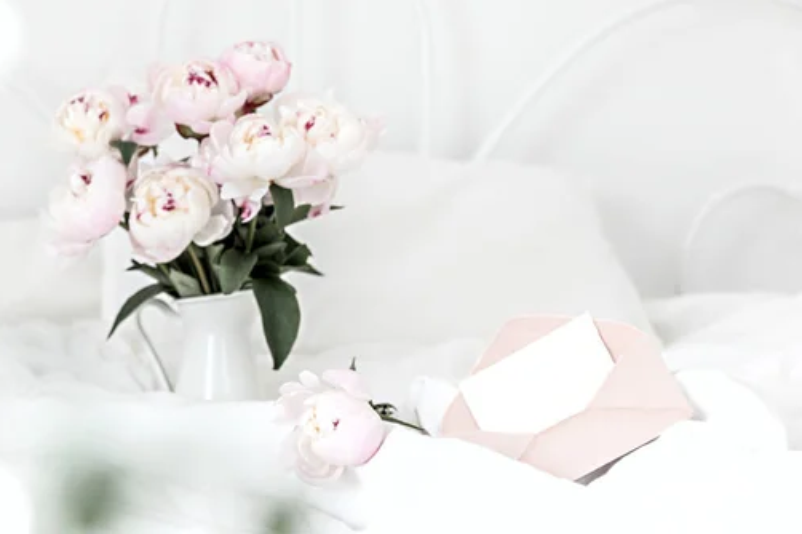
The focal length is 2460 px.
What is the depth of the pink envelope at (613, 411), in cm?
197.6
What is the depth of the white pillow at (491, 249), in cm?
262.2
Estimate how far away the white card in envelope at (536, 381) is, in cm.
204.6
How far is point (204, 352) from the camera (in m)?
2.25
